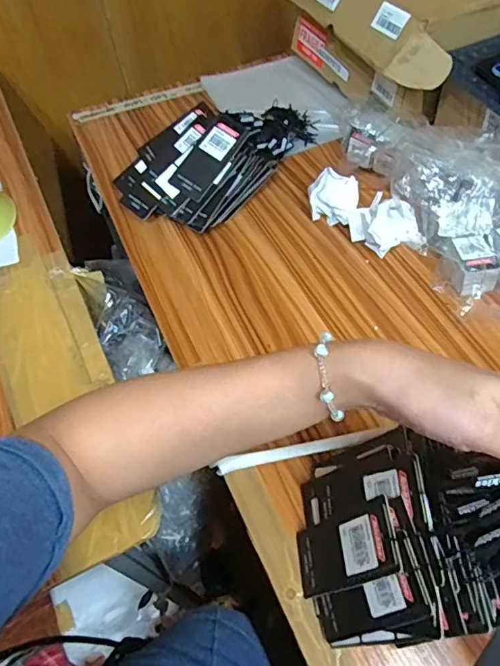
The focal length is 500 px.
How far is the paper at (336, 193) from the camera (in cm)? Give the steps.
Endpoints: (329, 167), (329, 226)
Real span ≈ 7.2 cm
Span in the image = 226 − 167 = 59 px
Depth = focal length × real span / span in the image = 500 × 7.2 / 59 = 61.0 cm
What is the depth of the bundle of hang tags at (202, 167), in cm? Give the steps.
Endpoints: (145, 219), (273, 105)
Real span ≈ 22.7 cm
Span in the image = √((273 − 145)² + (219 − 105)²) = 171 px
Depth = focal length × real span / span in the image = 500 × 22.7 / 171 = 66.4 cm
